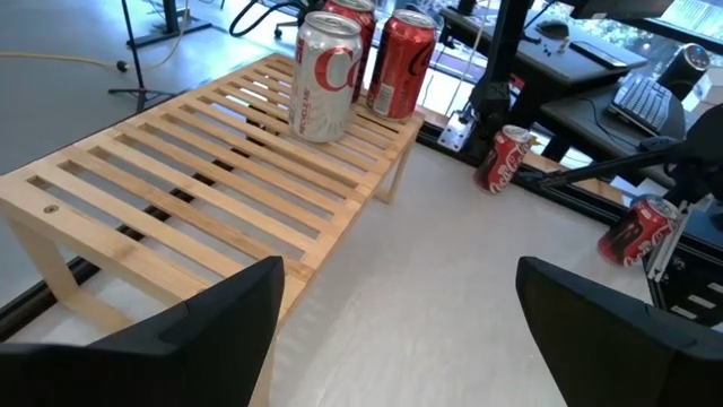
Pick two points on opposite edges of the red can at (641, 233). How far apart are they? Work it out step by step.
True size: about 6.6 cm
Endpoints: (624, 216), (654, 246)
Apparent size = sqrt((654 - 624)^2 + (246 - 216)^2) = 42 px
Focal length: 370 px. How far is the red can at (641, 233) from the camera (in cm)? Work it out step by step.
Depth = focal length * true size / apparent size = 370 * 6.6 / 42 = 58.1 cm
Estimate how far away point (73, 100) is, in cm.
196.1
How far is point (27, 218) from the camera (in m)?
0.269
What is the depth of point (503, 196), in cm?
71.9
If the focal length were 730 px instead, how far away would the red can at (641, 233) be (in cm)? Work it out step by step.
Depth = focal length * true size / apparent size = 730 * 6.6 / 42 = 114.7 cm
